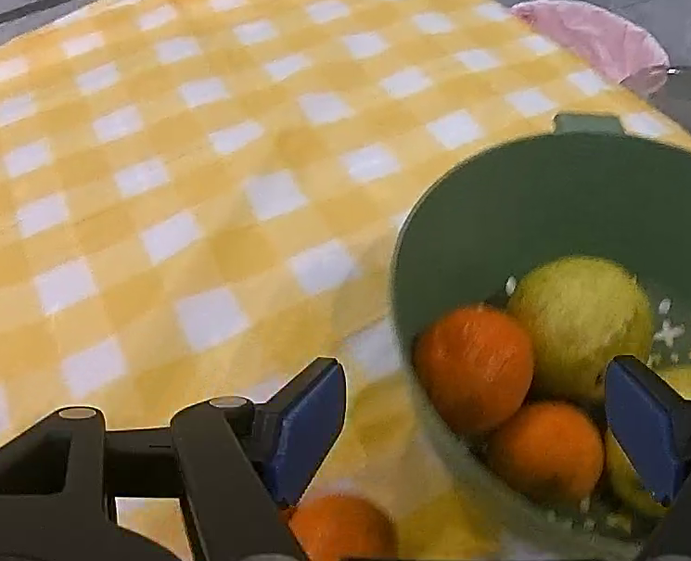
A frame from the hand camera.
[request] Estimate the distance that separates the point at x=586, y=263 and the spot at x=55, y=163. (Unit: cm)
[reply] 30.4
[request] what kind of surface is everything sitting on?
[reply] it's a table covered with a yellow and white checkered cloth.
[request] Where along the depth axis is the point at x=195, y=106, counting from the camera in cm?
[reply] 41.9
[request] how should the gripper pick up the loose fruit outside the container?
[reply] close gently around its sides so it doesn't get squashed or roll away.
[request] How much further from the camera does the spot at x=55, y=163 appear to be than the point at x=586, y=263 in cm?
[reply] 12.2
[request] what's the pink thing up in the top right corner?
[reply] some crumpled pink material, maybe cloth or a bag
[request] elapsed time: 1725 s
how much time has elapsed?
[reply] 1725 seconds have elapsed.
[request] Depth reading at the point at x=289, y=290 in cm?
[reply] 33.0
